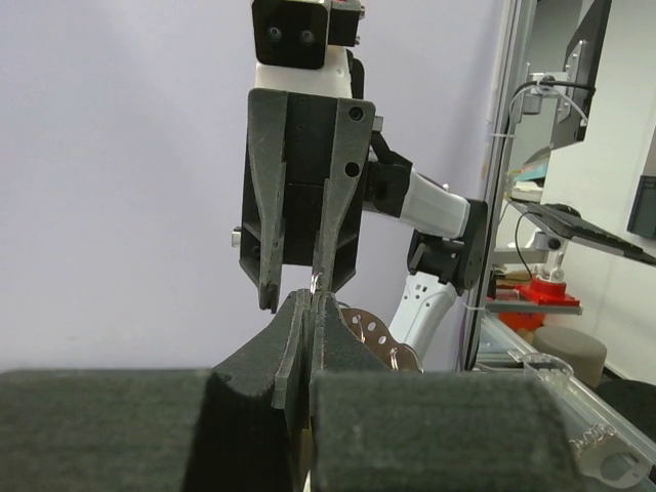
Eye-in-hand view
Give the depth of the surface at column 1, row 312 relative to the camera. (Unit: m) Digits only.
0.747
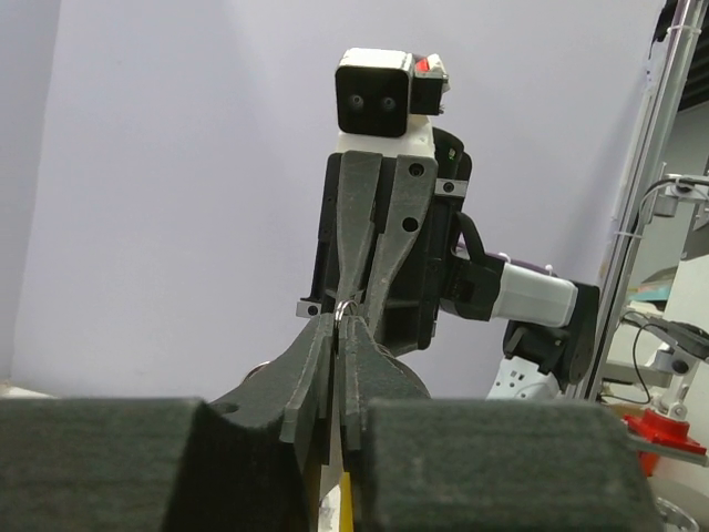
Give the depth of the surface at column 482, row 269 relative to the camera. (Unit: m) Digits only.
0.350
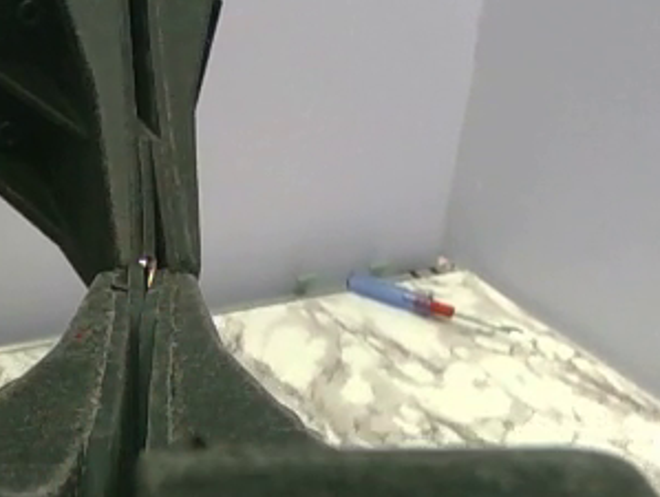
Give the depth of the surface at column 261, row 244 relative to the camera. (Unit: m) Digits only.
0.982
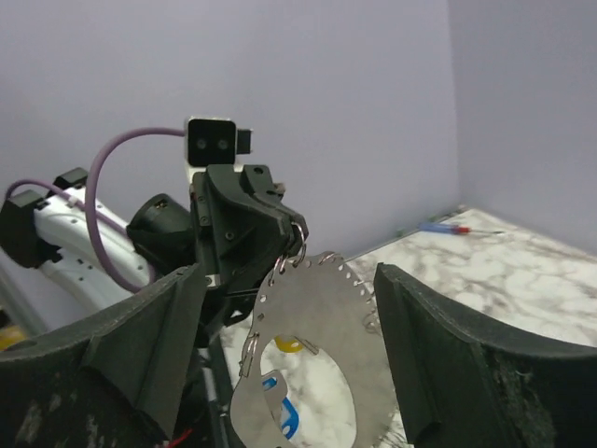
Give the depth of the surface at column 80, row 152 relative to the camera. (Unit: m) Digits only.
0.653
